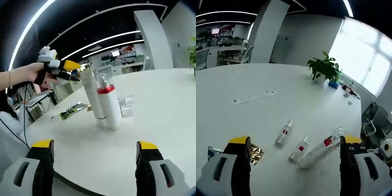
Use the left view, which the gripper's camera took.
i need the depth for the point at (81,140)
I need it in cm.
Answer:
24.7
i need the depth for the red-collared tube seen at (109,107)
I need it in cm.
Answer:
22.5
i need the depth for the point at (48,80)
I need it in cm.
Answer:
29.6
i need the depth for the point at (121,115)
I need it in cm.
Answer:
30.1
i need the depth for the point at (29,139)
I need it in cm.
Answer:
30.4
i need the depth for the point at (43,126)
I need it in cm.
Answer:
40.1
